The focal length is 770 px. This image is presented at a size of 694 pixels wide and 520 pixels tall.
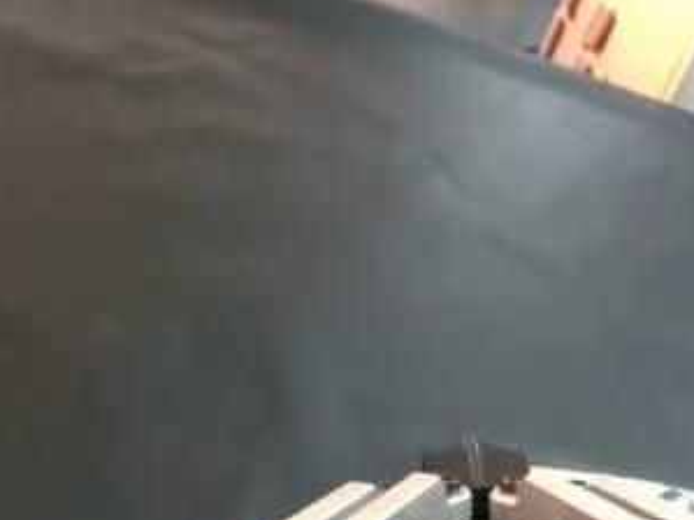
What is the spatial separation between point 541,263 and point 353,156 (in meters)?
0.10

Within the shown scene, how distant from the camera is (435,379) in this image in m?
0.27

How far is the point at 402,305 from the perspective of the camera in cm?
29.0

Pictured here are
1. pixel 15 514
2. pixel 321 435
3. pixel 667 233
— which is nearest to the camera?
pixel 15 514

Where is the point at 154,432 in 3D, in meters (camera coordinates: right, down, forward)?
(-0.054, 0.050, 0.225)

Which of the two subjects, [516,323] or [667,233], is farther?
[667,233]

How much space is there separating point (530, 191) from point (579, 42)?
135.7 cm

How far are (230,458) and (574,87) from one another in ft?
1.14

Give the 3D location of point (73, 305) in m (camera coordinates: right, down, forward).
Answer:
(-0.085, 0.015, 0.253)

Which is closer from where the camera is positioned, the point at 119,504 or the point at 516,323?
the point at 119,504

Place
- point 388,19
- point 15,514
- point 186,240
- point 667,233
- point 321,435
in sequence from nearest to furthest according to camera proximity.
1. point 15,514
2. point 321,435
3. point 186,240
4. point 667,233
5. point 388,19

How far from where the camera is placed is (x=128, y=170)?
1.013ft

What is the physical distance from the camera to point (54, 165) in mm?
301

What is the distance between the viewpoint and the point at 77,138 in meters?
0.32

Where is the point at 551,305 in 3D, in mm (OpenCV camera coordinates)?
(86, 19, 311)

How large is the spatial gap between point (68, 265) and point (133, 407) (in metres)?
0.06

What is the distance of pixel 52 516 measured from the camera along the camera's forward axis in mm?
200

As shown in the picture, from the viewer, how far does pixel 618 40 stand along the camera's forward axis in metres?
1.38

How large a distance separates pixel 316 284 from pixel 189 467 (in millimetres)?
90

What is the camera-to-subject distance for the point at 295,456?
0.23 metres

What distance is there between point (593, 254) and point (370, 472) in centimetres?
17.0

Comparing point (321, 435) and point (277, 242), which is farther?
point (277, 242)

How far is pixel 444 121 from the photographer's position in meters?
0.40
